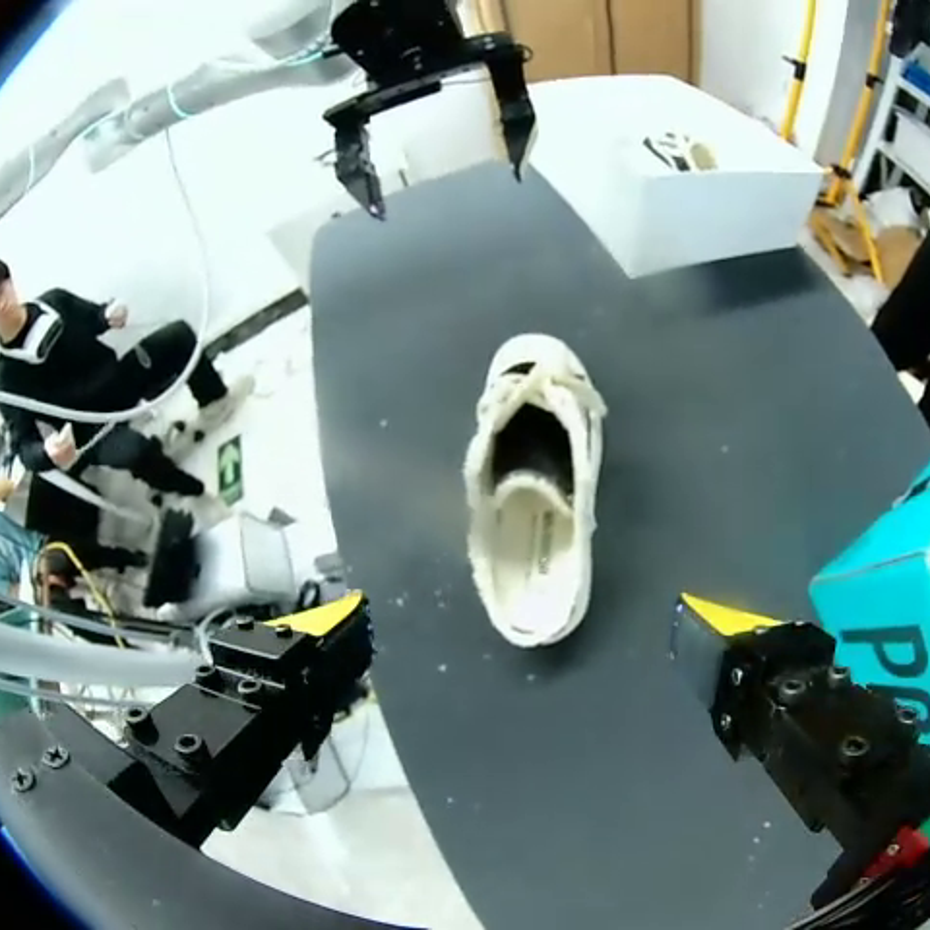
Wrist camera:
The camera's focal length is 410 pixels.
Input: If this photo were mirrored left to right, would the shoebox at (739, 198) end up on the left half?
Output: Yes.
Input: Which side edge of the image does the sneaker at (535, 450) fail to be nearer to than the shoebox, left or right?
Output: Right.
